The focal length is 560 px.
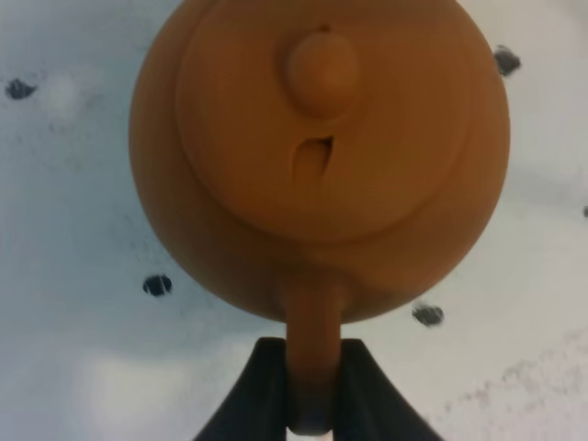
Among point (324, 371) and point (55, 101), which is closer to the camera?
point (324, 371)

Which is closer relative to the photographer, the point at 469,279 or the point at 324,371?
the point at 324,371

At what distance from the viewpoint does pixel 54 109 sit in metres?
0.177

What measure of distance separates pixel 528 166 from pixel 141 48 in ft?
0.436

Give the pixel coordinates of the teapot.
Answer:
[322, 156]

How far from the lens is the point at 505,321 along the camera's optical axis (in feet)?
0.625

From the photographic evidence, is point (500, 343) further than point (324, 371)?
Yes

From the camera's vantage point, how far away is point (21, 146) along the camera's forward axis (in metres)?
0.176

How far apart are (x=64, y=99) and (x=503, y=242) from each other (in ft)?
0.494

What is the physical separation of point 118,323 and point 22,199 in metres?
0.049

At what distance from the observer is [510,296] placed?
7.50 inches

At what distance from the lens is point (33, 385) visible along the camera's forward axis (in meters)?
0.177

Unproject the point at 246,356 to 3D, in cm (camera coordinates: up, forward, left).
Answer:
(-4.5, 18.2, 1.5)

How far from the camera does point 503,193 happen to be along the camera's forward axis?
0.190 metres

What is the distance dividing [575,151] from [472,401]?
9.2 centimetres

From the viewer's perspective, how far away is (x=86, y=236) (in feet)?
0.585

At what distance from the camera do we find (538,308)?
19.1 centimetres

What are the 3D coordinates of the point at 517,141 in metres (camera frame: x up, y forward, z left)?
(0.025, 0.190, -0.076)
